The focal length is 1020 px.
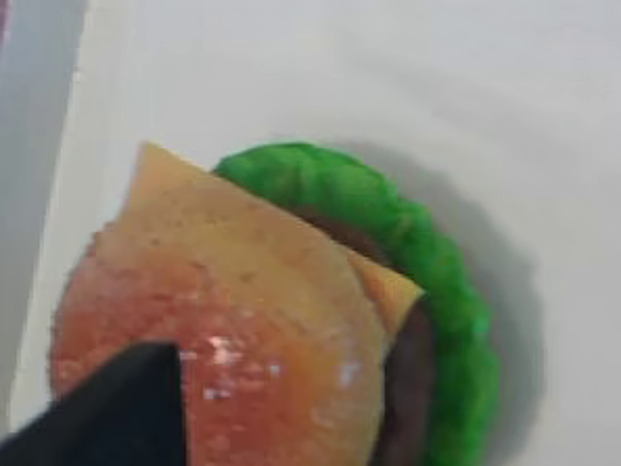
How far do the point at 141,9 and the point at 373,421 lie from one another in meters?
0.165

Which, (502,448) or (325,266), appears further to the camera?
(502,448)

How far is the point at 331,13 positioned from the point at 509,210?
0.079 metres

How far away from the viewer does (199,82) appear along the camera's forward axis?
0.323 meters

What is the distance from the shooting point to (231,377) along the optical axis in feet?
0.732

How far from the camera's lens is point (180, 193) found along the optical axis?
0.264m

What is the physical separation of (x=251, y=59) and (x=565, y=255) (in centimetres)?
11.4

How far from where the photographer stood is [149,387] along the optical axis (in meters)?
0.110

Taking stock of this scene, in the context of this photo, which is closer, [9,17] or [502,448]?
[502,448]

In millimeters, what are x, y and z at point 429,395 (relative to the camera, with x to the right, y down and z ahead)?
(29, 40, 251)

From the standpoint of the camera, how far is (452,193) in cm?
28.1

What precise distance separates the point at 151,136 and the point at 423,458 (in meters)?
0.141

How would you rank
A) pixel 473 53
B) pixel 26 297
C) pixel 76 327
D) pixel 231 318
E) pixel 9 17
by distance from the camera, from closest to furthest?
pixel 231 318 → pixel 76 327 → pixel 473 53 → pixel 9 17 → pixel 26 297

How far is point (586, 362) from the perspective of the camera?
0.868 feet

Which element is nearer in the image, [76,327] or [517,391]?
[76,327]

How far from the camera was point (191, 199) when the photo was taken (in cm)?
26.0

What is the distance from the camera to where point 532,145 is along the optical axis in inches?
10.54

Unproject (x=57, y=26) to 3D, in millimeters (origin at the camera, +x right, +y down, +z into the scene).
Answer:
(-80, -67, 339)

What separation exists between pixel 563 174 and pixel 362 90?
0.065 meters

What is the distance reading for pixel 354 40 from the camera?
29.4 centimetres

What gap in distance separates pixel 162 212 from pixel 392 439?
79 millimetres

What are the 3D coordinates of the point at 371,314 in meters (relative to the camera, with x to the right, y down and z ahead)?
(0.014, 0.019, 0.233)

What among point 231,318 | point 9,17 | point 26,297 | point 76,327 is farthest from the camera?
point 26,297
